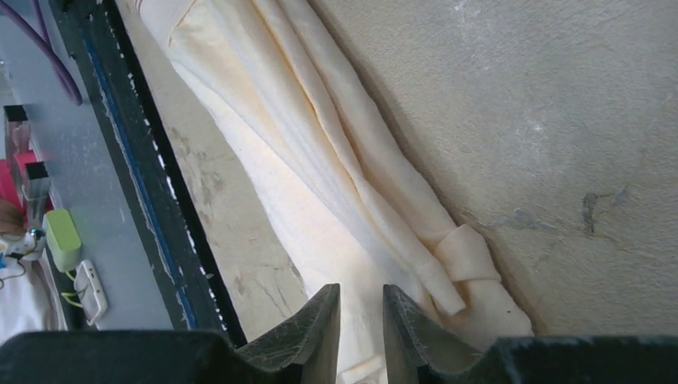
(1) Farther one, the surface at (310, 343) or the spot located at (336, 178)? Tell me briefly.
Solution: Farther: the spot located at (336, 178)
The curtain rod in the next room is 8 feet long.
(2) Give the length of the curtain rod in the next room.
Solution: 8 feet
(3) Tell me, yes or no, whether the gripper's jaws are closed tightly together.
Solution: No, there is a gap between the jaws.
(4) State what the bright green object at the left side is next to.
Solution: It is next to a small white object with a thin green cord.
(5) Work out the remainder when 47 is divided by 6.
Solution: The remainder is 5, because 6 times 7 is 42.
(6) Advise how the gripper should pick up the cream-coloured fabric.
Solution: Pinch a raised fold gently between the jaws and lift slowly so the cloth doesn't snag or slip.
